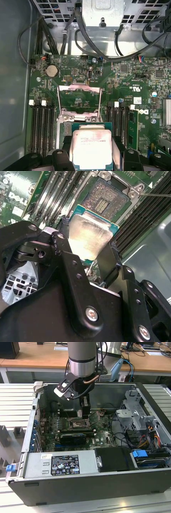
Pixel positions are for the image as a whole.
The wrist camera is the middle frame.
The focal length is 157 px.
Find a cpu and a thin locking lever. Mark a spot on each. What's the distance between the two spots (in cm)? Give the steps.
Cpu: at (90, 240), depth: about 14.7 cm
Thin locking lever: at (167, 195), depth: about 19.8 cm
Difference in the image plane: about 12.1 cm
Depth difference = 19.8 - 14.7 = 5.1 cm
Distance = sqrt(difference in the image plane^2 + depth difference^2) = sqrt(12.1^2 + 5.1^2) = 13.1 cm
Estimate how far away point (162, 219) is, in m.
0.226
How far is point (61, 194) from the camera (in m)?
0.201
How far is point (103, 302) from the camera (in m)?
0.081
